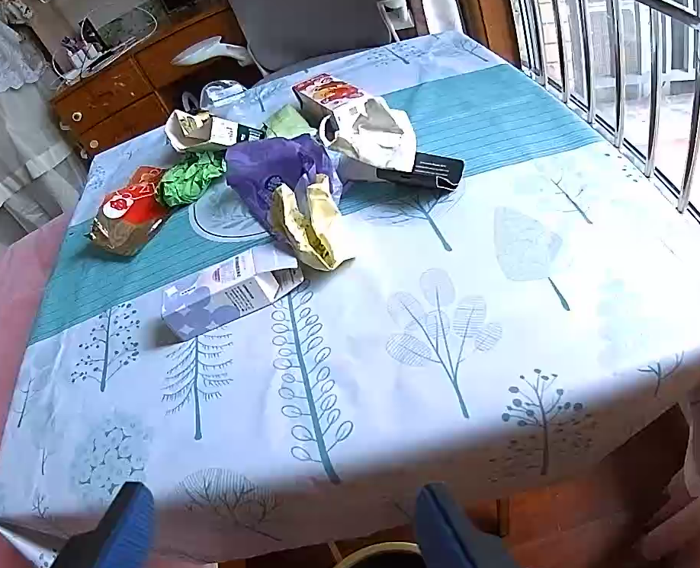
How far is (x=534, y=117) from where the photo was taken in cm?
45.2

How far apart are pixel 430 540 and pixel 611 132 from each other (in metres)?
1.099

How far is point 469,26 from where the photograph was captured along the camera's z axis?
1.167m

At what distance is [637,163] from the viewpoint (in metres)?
0.834

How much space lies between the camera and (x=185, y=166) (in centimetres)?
50.1

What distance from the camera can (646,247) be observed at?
11.92 inches

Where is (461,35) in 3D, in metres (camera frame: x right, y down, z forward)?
(0.191, -0.410, 0.672)

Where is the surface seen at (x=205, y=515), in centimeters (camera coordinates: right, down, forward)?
(-9.8, 15.8, 28.1)

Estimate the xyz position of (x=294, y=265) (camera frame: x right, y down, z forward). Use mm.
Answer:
(-41, -14, 345)

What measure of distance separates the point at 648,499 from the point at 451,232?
742 mm

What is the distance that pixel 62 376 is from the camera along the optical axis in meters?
0.381

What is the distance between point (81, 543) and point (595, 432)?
300mm

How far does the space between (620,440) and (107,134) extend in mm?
1647

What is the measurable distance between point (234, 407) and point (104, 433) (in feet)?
0.395

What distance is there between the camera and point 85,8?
143.3cm

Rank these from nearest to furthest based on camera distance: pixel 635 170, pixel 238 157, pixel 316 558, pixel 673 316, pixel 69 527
pixel 673 316 < pixel 69 527 < pixel 635 170 < pixel 238 157 < pixel 316 558

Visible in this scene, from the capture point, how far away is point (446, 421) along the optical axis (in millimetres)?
259

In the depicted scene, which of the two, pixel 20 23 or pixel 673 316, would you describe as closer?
pixel 673 316

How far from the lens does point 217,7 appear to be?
121.3 centimetres

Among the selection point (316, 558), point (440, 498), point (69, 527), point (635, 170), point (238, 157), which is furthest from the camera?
point (316, 558)

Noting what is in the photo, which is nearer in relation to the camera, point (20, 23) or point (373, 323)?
point (373, 323)

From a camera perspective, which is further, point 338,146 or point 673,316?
point 338,146

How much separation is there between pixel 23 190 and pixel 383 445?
167.0cm
